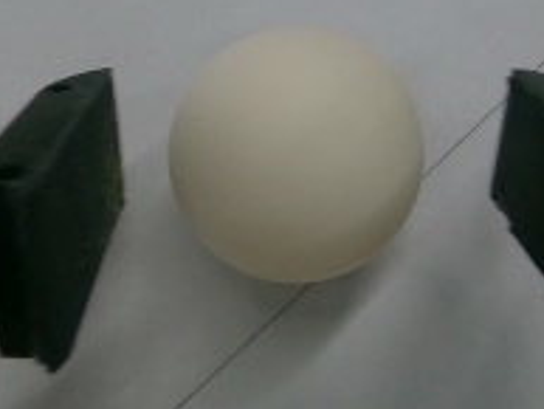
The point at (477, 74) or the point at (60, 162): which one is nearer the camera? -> point at (60, 162)
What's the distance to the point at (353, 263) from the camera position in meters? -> 0.092
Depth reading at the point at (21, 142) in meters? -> 0.072
